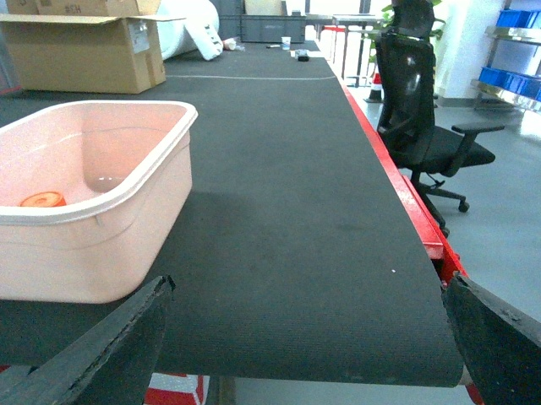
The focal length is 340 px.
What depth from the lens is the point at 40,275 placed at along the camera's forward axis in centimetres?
33.1

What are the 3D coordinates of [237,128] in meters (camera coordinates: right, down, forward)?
(-0.103, -0.222, 0.912)

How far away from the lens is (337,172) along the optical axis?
0.68m

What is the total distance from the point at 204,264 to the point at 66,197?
27.8 cm

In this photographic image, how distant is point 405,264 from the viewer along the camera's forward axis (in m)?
0.44

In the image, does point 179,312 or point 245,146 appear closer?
point 179,312

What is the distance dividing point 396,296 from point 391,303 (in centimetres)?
1.3

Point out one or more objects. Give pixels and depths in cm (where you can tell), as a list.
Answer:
- box [101,245]: 31.5 cm
- black office chair [423,126]

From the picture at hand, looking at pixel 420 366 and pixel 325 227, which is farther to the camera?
pixel 325 227

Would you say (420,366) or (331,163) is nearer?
(420,366)

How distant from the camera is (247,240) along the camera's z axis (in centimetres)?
48.3

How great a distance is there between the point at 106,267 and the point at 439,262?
1.372 feet

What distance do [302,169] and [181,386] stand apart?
66.0 centimetres

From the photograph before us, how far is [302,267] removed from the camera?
435 mm

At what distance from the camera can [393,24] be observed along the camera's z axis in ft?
5.20

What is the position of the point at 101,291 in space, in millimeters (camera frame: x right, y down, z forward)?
(-179, 83, 351)

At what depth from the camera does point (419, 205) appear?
57.3cm

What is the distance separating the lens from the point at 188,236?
48.9 cm
